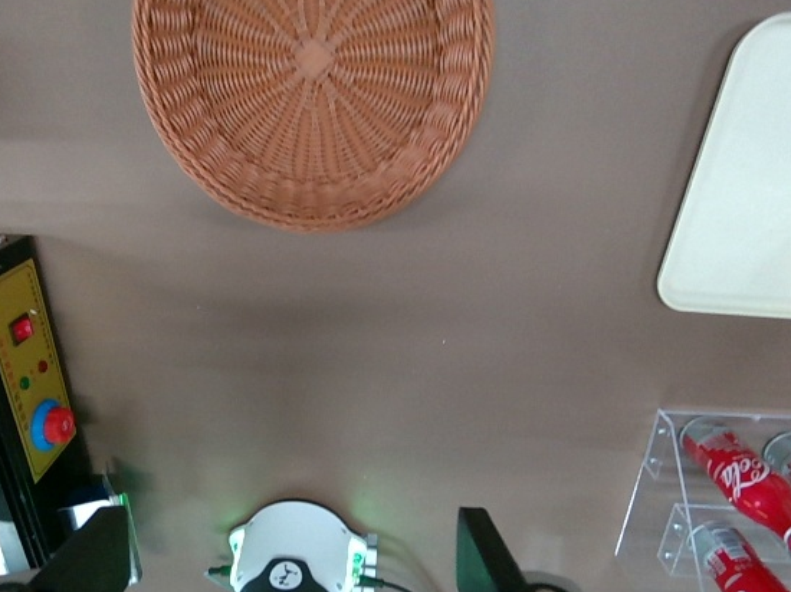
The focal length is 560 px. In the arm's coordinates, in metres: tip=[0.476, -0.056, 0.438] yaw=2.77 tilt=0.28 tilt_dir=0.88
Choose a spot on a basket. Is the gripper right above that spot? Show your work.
Basket: pixel (314, 92)
Going straight down, the gripper lands at: (359, 221)
Error right in the picture: about -0.043 m
Error up in the picture: about 0.109 m
Picture right, in the arm's axes = (cos(yaw), sin(yaw)) = (cos(2.77), sin(2.77)) = (-0.932, 0.363)
Picture up, in the arm's axes = (-sin(yaw), cos(yaw)) = (-0.363, -0.932)
Move = error right * picture right + error up * picture up = -0.043 * (-0.932, 0.363) + 0.109 * (-0.363, -0.932) = (0.001, -0.117) m
Target = tip + move = (0.476, -0.056) + (0.001, -0.117) = (0.477, -0.173) m
Length of the move = sqrt(0.001^2 + (-0.117)^2) = 0.117 m
Lined up (within 0.02 m)? 0.117 >= 0.02, so no
